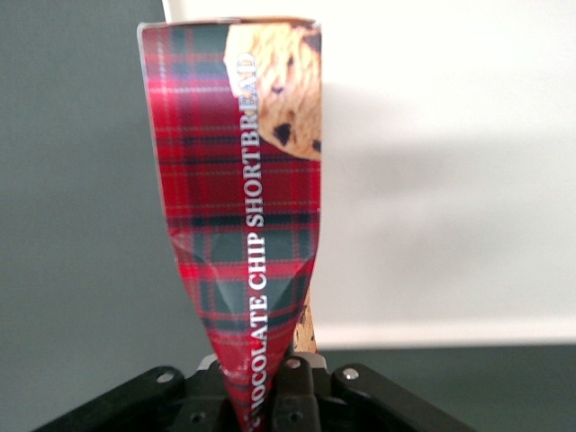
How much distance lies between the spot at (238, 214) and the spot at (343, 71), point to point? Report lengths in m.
0.14m

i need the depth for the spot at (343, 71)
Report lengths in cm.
19cm

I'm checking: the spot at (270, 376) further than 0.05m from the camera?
Yes

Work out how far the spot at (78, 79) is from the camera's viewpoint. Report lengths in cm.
20cm

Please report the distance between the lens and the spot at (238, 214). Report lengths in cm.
8cm

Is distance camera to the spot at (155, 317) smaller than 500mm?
Yes

